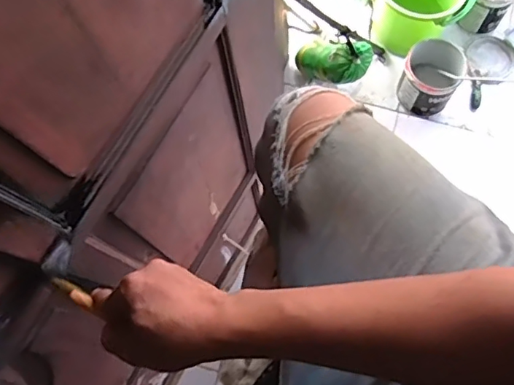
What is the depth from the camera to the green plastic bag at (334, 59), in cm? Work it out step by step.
Edges: (294, 61), (373, 58)
Physical size across the view ≈ 23.6 cm
Apparent size = sqrt((373 - 294)^2 + (61 - 58)^2) = 79 px
Focal length ≈ 520 px
Distance = focal length * physical size / apparent size = 520 * 23.6 / 79 = 155.3 cm
